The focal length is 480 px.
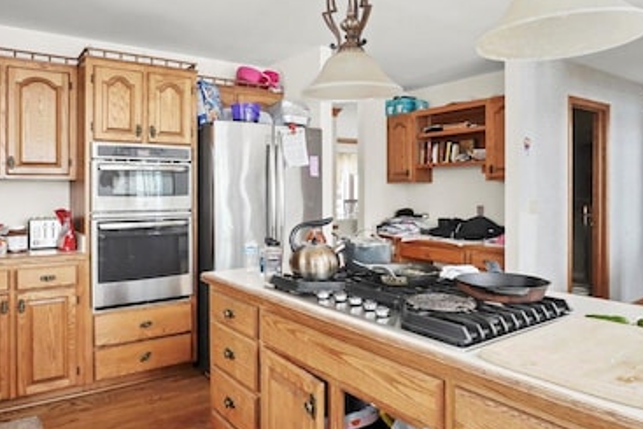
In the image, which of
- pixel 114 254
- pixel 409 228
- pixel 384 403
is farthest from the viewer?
pixel 409 228

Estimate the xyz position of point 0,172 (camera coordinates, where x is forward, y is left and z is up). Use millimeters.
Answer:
(2848, 1995, 263)

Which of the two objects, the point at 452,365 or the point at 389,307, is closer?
the point at 452,365

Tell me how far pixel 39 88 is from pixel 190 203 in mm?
1214

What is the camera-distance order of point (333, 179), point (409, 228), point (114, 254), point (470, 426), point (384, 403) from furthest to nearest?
point (409, 228), point (333, 179), point (114, 254), point (384, 403), point (470, 426)

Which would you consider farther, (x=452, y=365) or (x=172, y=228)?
(x=172, y=228)

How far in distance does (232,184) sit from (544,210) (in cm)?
251

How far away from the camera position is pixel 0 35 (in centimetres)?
311

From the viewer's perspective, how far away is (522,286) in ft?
4.99

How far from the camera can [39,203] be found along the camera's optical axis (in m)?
3.26

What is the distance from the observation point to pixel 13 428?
2.56m

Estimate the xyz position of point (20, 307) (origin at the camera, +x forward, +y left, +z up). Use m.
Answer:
(2.75, 1.78, -0.55)

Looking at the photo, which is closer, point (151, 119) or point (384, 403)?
point (384, 403)

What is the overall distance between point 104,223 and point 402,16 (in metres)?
2.35

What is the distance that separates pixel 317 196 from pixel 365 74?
1912 millimetres

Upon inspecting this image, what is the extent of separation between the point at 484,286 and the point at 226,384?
1.17 metres

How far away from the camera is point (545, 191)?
4.03 meters

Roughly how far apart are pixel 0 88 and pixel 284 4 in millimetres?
1827

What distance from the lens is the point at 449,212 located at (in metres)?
4.98

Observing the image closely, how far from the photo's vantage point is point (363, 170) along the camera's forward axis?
532 cm

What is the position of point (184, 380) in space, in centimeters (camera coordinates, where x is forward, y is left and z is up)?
(323, 93, -111)

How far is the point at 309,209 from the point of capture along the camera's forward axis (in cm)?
364

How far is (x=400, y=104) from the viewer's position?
4931mm
